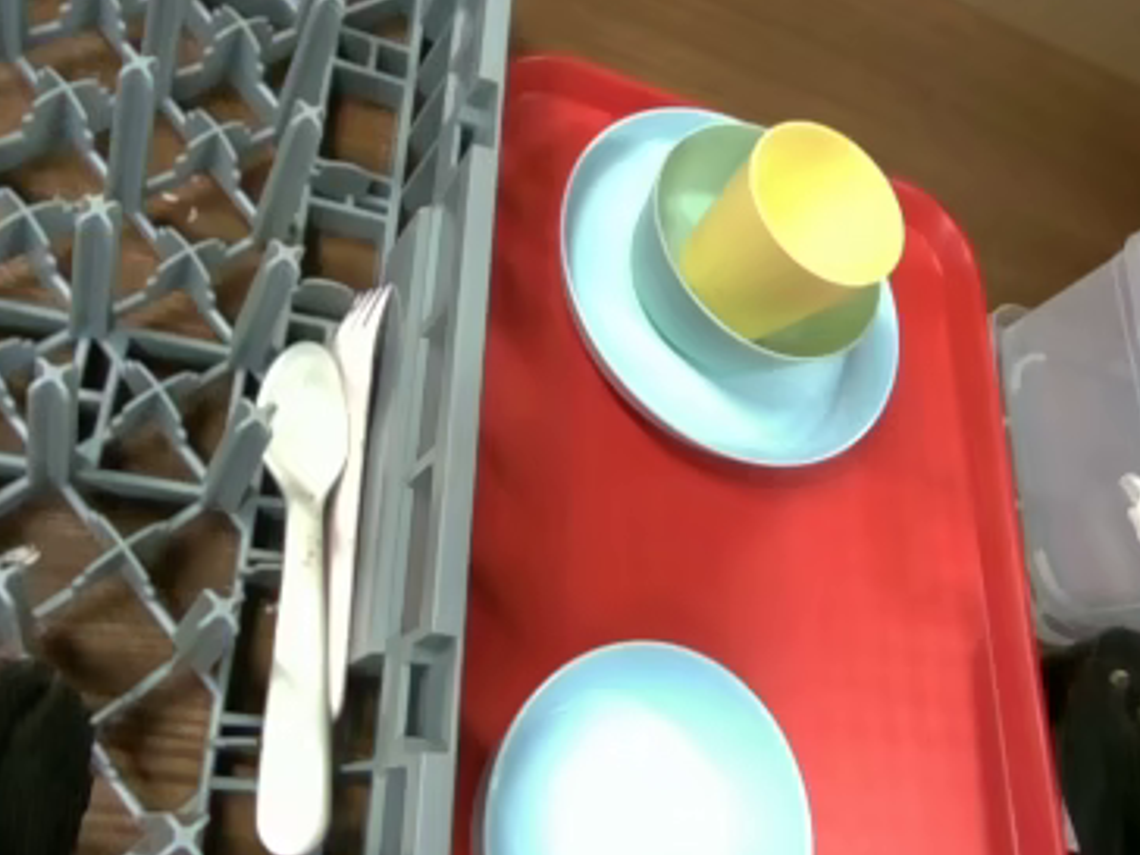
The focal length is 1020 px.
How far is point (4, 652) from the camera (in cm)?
30.5
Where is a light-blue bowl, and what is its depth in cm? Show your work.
Position in the image: (646, 806)
Edge pixels: (490, 778), (800, 778)
Size in the image = 800 - 490 = 310 px
Actual size ≈ 10.9 cm
Distance from the camera = focal length × actual size / size in the image = 1020 × 10.9 / 310 = 35.9 cm
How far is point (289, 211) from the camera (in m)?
0.367
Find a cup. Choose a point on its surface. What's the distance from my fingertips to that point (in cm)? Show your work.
Where the fingertips would meet: pixel (563, 713), depth ≈ 9.5 cm
Cup: pixel (793, 245), depth ≈ 39.6 cm
Forward = object depth - fingertip depth = 39.6 - 9.5 = 30.1 cm
Right of the fingertips ≈ 8.7 cm
Down from the fingertips ≈ -7.6 cm
Total distance = √(forward² + right² + down²) = √(30.1² + 8.7² + (-7.6)²) = 32.2 cm
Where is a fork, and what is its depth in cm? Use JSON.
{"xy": [355, 346], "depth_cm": 35.8}
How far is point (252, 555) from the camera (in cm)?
33.5
